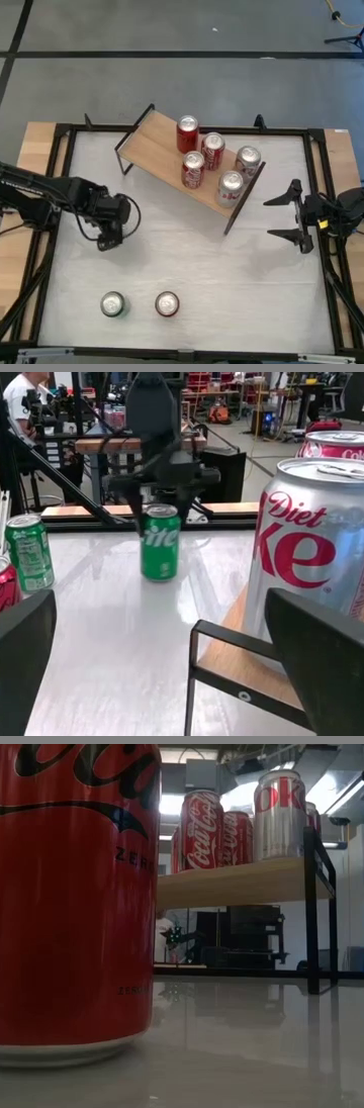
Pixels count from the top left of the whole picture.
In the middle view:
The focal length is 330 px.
Prompt: Find the depth of pixel (221,581). Measure in centimeters.
Response: 60.9 cm

Prompt: From this vantage point, how far off is pixel (61,708) in centimeters?
Response: 35.5 cm

Prompt: Estimate how far pixel (313,536) lies from pixel (238,425) in the physical scene. Measure in centimeters.
Response: 638.0 cm

Prompt: The green can @ (161,549) vs pixel (140,694): is the first one farther from the camera? (yes/no)
Response: yes

Prompt: How far back from the lens is pixel (238,425) in centimeters?
Response: 604.6 cm

